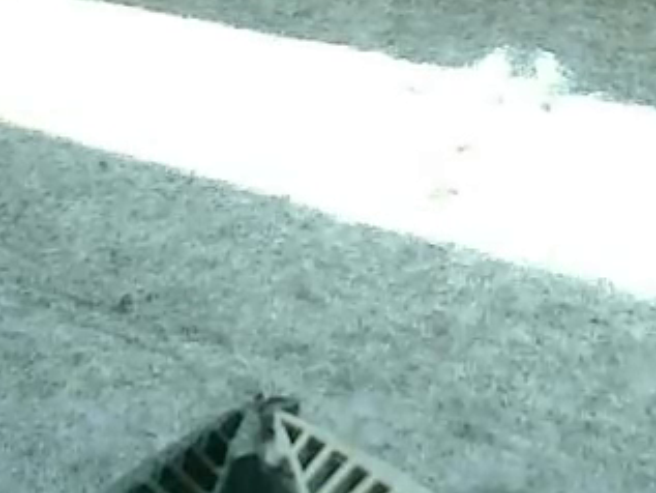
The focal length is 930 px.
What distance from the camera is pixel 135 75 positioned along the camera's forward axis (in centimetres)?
30.7

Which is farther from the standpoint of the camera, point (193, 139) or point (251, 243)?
point (193, 139)

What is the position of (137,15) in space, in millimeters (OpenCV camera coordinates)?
(-67, -81, 329)

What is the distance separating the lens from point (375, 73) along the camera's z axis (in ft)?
1.006

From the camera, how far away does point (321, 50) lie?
31.5 cm

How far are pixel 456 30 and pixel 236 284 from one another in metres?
0.131

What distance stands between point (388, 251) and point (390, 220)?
0.038 ft

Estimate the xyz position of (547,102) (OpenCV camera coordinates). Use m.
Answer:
(0.069, -0.045, 0.296)

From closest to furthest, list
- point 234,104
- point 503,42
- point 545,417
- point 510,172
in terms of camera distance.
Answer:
point 545,417 → point 510,172 → point 234,104 → point 503,42

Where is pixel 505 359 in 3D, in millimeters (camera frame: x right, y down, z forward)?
(44, 28, 231)

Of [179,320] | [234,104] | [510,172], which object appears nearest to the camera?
[179,320]

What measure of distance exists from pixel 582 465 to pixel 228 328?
0.092m

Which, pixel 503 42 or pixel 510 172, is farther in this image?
pixel 503 42

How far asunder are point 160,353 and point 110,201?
0.187 feet

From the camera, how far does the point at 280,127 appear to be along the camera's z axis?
0.949ft

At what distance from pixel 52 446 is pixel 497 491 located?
0.337ft

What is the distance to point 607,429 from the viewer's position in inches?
8.56

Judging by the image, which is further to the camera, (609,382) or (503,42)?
(503,42)

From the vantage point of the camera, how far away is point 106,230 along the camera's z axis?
0.261 m

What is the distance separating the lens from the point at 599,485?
0.681ft

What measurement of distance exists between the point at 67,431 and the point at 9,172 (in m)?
0.094

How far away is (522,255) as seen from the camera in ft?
0.832

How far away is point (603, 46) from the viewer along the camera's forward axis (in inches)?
12.41
